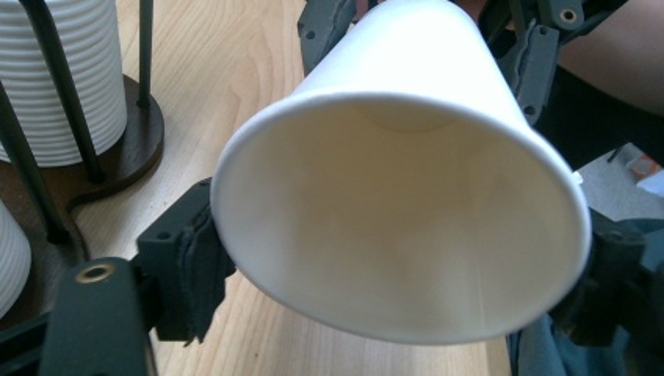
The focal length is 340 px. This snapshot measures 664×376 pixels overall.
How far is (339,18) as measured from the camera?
0.347 ft

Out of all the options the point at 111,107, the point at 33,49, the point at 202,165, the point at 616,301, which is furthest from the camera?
the point at 202,165

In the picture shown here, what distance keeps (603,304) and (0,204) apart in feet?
0.64

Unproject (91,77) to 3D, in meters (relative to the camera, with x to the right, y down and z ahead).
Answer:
(-0.115, -0.053, 0.161)

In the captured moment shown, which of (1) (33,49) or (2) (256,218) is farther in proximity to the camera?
(1) (33,49)

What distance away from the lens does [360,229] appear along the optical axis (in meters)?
0.10

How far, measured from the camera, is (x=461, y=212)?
0.303 ft

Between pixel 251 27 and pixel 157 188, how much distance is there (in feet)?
0.70

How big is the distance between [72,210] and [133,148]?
0.05 metres

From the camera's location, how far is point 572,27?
4.45 inches

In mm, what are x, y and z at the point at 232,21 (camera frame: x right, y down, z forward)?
(-100, -168, 339)

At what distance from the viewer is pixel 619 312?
0.216ft

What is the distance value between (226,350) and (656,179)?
230.9 centimetres

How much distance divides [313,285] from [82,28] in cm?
14.7

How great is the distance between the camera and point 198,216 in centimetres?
7.4

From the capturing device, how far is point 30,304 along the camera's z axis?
15.0cm

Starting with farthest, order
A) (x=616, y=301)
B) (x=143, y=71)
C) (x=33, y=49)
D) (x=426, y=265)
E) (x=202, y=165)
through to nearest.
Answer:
(x=202, y=165)
(x=143, y=71)
(x=33, y=49)
(x=426, y=265)
(x=616, y=301)

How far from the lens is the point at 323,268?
0.09 metres

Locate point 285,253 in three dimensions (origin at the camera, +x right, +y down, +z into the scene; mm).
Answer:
(-12, 17, 88)

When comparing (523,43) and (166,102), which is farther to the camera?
(166,102)

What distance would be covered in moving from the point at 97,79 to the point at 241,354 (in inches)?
6.21

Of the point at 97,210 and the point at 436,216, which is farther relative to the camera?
the point at 97,210

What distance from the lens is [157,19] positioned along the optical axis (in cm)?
29.9
